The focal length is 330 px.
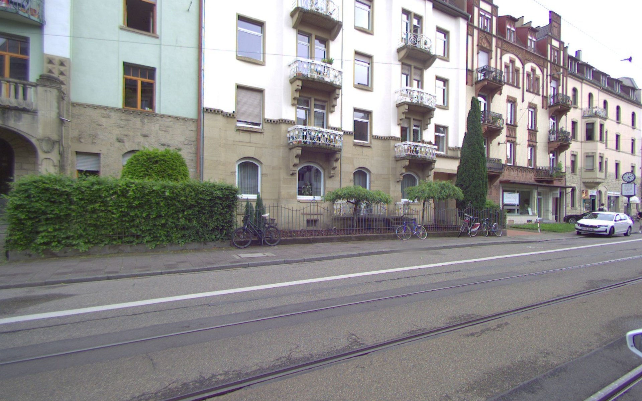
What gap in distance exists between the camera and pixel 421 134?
2328cm

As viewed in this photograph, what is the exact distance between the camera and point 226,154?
54.7ft

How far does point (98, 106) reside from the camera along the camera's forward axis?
13.9 metres

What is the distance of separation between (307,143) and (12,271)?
42.0 feet

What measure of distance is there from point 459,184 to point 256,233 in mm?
12698

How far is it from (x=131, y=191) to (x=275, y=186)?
906cm

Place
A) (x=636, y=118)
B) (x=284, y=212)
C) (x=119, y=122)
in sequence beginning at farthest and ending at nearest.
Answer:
(x=636, y=118) → (x=284, y=212) → (x=119, y=122)

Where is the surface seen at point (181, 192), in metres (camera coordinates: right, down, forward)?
(-4.27, -0.30, 9.92)

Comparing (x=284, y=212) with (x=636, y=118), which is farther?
(x=636, y=118)

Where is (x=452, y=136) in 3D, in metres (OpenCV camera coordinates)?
(9.96, -4.94, 25.48)

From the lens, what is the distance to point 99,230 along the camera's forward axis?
9.39m

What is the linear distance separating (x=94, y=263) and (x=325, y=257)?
5.67m

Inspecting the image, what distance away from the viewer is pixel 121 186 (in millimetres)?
9225

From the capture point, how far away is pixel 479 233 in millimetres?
17117

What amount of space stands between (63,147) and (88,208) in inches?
235

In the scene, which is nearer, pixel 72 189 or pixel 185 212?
pixel 72 189

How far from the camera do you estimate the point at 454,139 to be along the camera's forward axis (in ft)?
83.4

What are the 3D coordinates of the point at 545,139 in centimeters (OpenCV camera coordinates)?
(2196, -601, 3254)

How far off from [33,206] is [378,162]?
17.6 meters

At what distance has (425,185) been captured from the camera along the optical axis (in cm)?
1740

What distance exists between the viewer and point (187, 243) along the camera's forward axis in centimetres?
1004

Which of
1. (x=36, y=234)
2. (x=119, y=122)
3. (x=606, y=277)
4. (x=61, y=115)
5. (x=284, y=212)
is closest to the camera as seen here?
(x=606, y=277)

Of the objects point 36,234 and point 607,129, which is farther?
point 607,129
